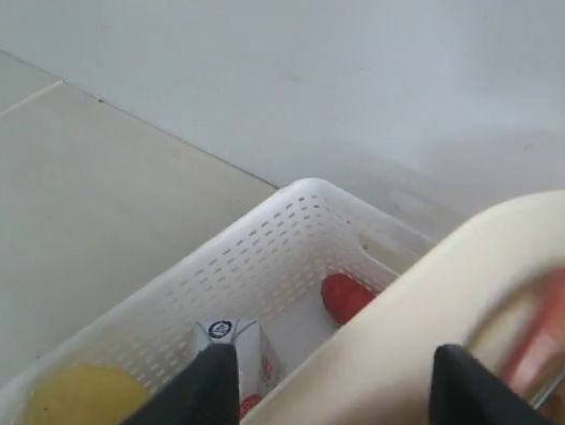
What's the straight-line gap from fingertip to the carton located at (249,361) (inches)? No need to be exact.
8 inches
What's the straight-line gap from fingertip to the bin located at (420,351) (inches)? No need to be exact.
4 inches
What's the straight-line gap from fingertip to the spoon located at (543,319) (inches)? No need to be exact.
6 inches
